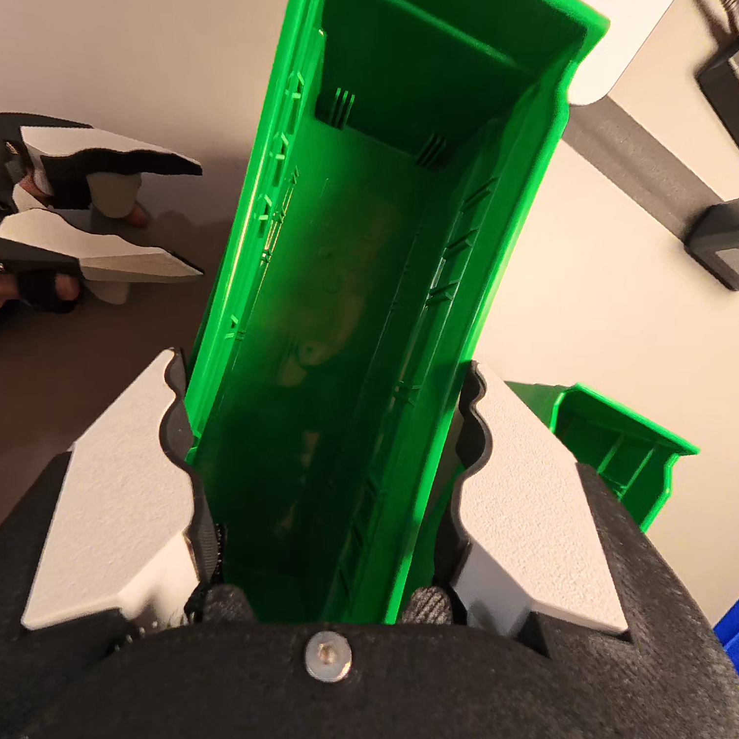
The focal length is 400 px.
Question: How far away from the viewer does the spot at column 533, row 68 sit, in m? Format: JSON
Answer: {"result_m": 0.166}

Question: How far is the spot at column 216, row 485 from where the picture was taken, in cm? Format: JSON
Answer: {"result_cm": 20.8}

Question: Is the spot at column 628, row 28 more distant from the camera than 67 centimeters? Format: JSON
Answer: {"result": false}

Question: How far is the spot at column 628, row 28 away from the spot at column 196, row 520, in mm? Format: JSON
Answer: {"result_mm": 465}

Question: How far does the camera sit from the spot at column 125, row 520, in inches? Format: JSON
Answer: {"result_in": 2.6}

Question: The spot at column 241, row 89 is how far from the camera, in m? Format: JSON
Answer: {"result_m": 0.302}

